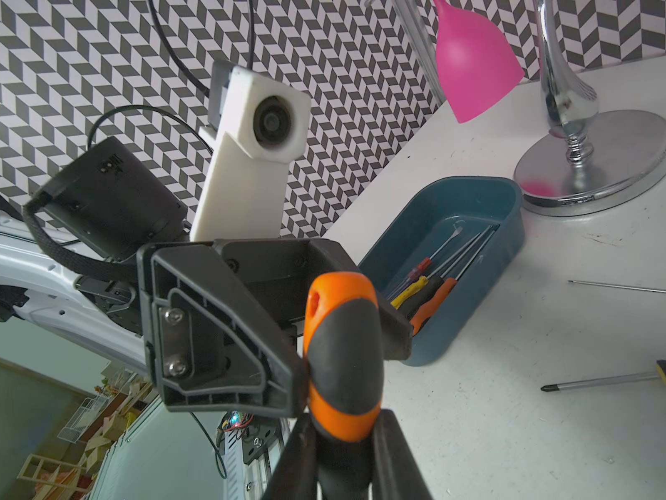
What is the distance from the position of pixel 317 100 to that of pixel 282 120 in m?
0.519

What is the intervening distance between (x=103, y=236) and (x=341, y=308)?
0.169m

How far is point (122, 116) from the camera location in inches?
19.56

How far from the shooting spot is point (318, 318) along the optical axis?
0.249ft

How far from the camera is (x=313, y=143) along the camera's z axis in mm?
628

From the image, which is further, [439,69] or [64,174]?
[439,69]

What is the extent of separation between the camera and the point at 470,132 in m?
0.540

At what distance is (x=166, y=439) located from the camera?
1.740ft

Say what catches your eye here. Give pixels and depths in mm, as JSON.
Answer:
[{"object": "orange-and-black rubber-handled screwdriver", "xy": [345, 346], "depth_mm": 71}]

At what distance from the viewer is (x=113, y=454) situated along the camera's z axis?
63.2 cm

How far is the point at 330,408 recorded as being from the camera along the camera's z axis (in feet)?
0.222

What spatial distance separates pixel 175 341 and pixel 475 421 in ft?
0.853

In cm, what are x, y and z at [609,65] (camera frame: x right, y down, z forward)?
(40.9, -25.7, 43.1)

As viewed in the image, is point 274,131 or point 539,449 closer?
point 274,131

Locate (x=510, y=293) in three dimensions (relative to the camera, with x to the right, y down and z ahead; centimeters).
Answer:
(19.0, 4.4, 30.2)

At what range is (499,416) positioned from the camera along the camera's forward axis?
241mm

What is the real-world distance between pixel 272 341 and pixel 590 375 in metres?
0.270

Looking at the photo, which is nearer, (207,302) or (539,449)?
(207,302)
